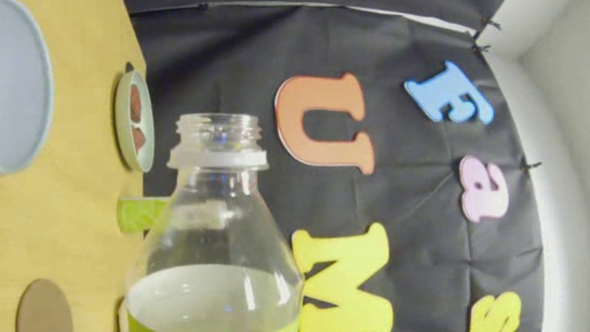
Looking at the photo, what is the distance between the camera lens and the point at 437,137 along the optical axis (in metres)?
1.056

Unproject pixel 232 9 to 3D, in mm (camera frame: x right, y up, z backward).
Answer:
(-160, 562, -965)

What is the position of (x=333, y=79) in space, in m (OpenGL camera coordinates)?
(0.121, 0.290, -0.992)

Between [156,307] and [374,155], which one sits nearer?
[156,307]

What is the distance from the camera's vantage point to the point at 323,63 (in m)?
1.002

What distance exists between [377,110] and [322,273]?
55.0 centimetres

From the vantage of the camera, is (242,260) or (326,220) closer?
(242,260)

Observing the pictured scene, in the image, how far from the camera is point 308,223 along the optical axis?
0.841m

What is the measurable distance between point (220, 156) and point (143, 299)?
0.057 metres

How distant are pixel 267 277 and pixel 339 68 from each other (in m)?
1.000

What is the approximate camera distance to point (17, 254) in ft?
0.700

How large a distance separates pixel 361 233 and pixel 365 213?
0.195ft

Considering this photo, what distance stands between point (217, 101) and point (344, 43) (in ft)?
1.583

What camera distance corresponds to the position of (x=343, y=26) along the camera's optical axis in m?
1.071

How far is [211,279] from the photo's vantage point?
0.305 feet

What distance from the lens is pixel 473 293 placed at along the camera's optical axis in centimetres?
92.0

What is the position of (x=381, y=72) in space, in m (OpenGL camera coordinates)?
(0.292, 0.345, -1.069)

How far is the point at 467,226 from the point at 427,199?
18.6cm

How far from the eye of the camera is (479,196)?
3.384 feet

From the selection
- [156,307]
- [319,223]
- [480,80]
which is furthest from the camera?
[480,80]

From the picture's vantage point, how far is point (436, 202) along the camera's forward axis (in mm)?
978

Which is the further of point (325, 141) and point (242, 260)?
point (325, 141)

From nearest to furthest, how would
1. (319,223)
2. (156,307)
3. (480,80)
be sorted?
1. (156,307)
2. (319,223)
3. (480,80)
